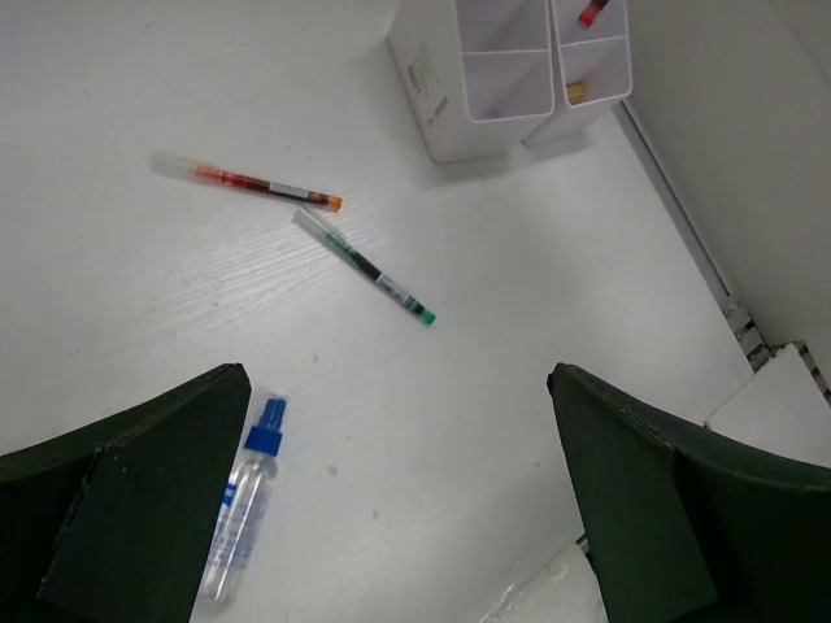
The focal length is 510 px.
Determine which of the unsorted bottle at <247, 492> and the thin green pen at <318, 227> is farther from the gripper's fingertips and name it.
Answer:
thin green pen
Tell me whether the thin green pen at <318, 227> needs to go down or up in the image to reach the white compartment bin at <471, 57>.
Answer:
up
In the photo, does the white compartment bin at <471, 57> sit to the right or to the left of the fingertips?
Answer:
right
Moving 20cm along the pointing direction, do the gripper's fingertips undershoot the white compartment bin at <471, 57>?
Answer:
Yes
